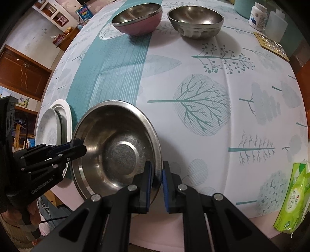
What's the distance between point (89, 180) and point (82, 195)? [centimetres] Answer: 2.9
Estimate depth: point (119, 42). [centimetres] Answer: 23.0
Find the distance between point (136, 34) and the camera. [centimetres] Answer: 20.2
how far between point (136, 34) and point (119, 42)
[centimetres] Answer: 5.8
